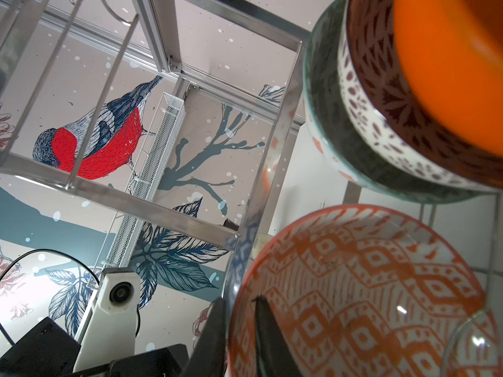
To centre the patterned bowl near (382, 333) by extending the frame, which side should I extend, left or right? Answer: right
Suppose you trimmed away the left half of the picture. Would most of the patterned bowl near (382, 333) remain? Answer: yes
